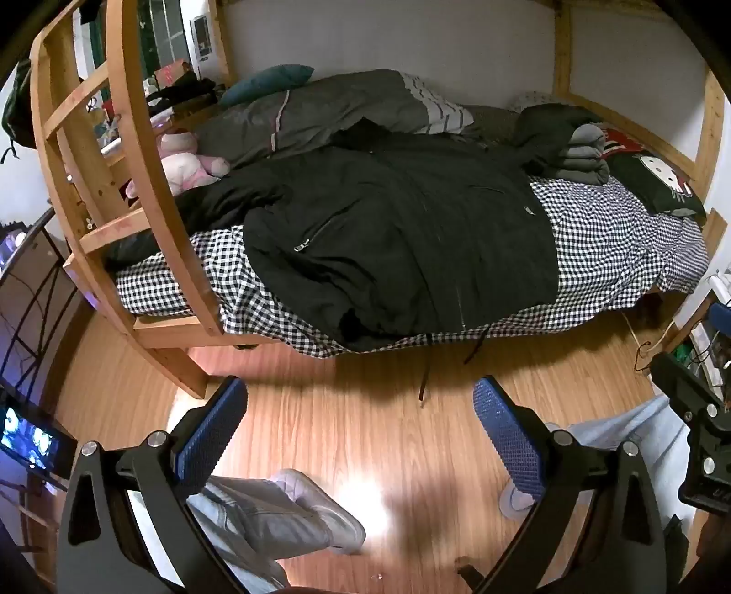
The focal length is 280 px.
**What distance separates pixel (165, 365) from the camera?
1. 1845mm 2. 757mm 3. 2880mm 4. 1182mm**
2

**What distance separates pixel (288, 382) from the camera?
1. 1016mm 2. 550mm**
1

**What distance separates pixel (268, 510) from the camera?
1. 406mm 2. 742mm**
1

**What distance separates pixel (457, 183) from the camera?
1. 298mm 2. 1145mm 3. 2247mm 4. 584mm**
4

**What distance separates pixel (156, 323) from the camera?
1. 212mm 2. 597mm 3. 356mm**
2

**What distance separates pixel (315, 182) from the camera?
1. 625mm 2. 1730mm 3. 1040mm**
1

